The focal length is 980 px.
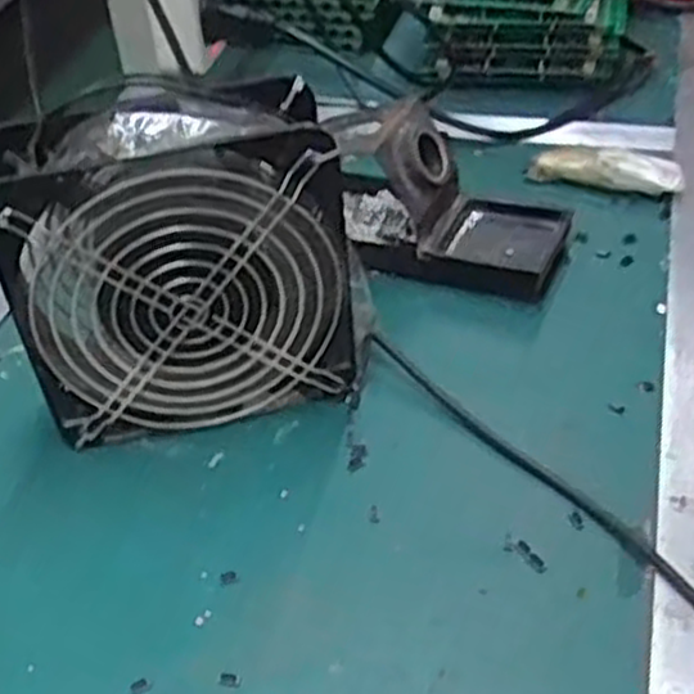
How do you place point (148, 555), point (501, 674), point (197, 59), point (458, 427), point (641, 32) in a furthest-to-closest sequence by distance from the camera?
point (641, 32) > point (197, 59) > point (458, 427) > point (148, 555) > point (501, 674)

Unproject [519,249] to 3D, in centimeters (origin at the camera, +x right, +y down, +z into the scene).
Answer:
(9.8, -5.4, 56.5)

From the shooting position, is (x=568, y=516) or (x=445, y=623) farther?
(x=568, y=516)

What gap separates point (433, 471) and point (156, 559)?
13.5 centimetres

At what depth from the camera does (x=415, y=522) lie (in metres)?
0.436

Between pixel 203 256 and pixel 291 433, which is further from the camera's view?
pixel 291 433

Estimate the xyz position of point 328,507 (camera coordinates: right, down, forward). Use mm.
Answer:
(-9, 74, 446)

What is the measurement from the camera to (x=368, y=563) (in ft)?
1.380

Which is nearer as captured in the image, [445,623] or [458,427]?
[445,623]

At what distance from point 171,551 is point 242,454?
2.52 inches

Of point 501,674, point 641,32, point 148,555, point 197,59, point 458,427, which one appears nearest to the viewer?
point 501,674

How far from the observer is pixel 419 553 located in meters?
0.424

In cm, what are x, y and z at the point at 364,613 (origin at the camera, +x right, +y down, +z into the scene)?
(0.7, 11.2, 40.0)

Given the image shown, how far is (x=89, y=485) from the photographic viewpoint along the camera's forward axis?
0.458m

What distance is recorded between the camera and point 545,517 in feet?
1.423

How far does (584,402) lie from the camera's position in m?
0.487

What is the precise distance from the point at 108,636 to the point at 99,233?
0.553 feet

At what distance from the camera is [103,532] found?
1.437 feet

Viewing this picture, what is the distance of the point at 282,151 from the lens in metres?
0.411

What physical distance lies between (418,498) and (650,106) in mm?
398

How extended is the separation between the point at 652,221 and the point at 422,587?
307mm

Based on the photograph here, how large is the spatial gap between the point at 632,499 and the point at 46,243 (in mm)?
276

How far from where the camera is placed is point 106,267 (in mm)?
419
